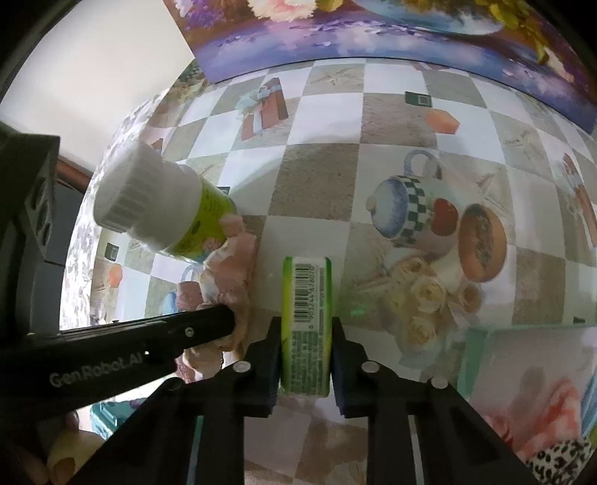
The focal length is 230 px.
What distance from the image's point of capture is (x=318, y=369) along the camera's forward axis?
9.0 centimetres

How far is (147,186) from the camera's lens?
8.7 cm

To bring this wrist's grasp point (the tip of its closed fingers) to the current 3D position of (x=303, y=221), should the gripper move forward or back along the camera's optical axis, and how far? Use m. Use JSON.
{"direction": "forward", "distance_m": 0.029}

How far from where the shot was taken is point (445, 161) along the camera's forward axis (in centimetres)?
13.2

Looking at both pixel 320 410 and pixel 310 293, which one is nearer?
pixel 310 293

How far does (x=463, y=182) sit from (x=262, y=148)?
0.547 ft

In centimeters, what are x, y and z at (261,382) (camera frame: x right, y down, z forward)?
(-1.5, 4.3, 7.3)

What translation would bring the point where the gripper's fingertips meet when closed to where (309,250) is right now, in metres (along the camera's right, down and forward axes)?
(0.004, -0.045, 0.024)

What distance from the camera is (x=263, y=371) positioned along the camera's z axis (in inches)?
3.09

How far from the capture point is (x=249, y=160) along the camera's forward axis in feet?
0.612

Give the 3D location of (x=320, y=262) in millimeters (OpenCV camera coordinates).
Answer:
(8, 0, 101)

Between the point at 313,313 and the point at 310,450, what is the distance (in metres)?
0.116

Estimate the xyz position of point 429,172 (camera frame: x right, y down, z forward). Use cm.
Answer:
(9.0, -6.4, 13.5)

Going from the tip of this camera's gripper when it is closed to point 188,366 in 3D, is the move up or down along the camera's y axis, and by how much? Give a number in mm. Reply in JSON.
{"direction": "down", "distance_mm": 26}

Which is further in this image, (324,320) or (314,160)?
(314,160)

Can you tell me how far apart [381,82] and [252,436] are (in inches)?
13.09

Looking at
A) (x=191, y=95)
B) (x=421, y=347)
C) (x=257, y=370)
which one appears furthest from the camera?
(x=191, y=95)

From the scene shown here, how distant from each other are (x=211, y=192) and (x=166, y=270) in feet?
0.353

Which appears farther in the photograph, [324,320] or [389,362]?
[389,362]

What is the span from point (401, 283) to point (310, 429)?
0.116 metres

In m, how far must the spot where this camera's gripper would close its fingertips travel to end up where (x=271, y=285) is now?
0.041

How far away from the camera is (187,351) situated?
116 millimetres

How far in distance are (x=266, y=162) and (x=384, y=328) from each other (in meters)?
0.157

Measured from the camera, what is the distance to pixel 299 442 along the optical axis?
0.416 feet

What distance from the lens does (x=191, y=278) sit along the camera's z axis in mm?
180

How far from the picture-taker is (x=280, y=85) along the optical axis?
201 mm

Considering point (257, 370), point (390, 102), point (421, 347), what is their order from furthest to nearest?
point (390, 102) → point (421, 347) → point (257, 370)
